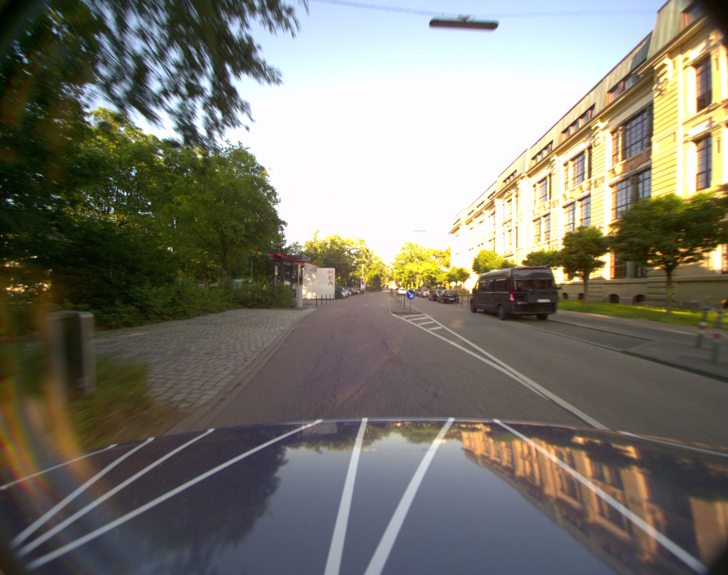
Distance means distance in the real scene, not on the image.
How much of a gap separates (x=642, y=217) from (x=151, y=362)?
1902cm

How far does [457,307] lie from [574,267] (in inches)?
351

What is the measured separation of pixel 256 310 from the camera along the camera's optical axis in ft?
57.5

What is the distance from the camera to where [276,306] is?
59.7 ft

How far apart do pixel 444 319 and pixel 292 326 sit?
7.89m

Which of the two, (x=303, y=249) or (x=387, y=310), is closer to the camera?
(x=387, y=310)

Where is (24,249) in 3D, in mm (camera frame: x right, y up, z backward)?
(-10684, 1284, -8001)

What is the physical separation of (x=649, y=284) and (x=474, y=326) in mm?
15221

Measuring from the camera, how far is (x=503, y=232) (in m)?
40.6

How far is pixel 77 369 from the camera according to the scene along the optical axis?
2225mm

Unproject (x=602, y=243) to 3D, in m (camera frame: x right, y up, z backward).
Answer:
(14.99, 2.94, -16.14)

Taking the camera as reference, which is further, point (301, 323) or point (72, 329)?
point (301, 323)

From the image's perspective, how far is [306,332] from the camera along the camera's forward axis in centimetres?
1000

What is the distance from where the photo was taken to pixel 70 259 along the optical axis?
30.9 feet

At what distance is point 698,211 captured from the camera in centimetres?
1092

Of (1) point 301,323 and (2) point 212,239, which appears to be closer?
(1) point 301,323

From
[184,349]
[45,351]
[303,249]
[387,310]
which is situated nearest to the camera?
[45,351]

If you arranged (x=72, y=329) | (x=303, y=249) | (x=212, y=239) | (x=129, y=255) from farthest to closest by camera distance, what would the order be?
1. (x=303, y=249)
2. (x=212, y=239)
3. (x=129, y=255)
4. (x=72, y=329)

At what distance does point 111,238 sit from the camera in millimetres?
10246

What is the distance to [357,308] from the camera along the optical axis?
2022 cm

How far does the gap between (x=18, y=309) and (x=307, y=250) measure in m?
50.9

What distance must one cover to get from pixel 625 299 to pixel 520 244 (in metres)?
16.4

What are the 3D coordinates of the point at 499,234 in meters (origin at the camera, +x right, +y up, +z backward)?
(21.72, 9.09, -41.49)
